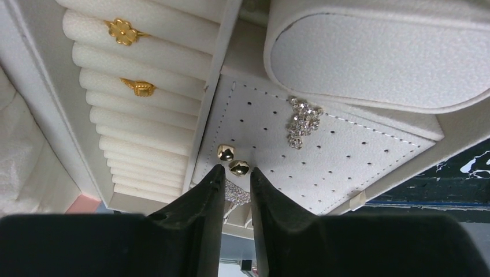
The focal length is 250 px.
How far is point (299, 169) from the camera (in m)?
0.141
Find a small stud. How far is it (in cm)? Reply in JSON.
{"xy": [225, 149], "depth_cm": 13.7}
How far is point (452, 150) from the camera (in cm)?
10.1
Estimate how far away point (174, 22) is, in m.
0.090
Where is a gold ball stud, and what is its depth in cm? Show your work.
Pixel: (238, 165)
Edges: (230, 168), (249, 168)
Span in the image = 249 - 230 = 19 px
Physical span ≈ 1.1 cm
Depth = focal length * physical span / span in the image = 250 * 1.1 / 19 = 14.5 cm
